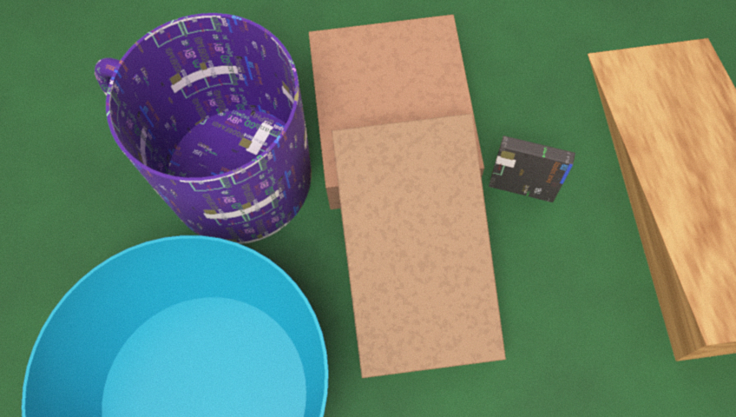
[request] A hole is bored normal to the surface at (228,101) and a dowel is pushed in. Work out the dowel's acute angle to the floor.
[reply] ~2 degrees
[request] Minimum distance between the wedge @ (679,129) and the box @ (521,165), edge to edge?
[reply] ~42 millimeters
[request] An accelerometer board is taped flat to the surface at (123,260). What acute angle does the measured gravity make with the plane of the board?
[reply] ~6 degrees
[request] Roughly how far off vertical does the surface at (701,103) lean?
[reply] ~78 degrees
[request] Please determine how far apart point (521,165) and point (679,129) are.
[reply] ~107 millimeters
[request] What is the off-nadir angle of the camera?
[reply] ~22 degrees
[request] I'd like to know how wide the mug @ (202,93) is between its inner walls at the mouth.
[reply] ~91 millimeters
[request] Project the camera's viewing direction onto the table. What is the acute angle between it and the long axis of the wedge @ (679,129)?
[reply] ~3 degrees
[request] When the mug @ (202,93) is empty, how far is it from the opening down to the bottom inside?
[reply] ~91 millimeters
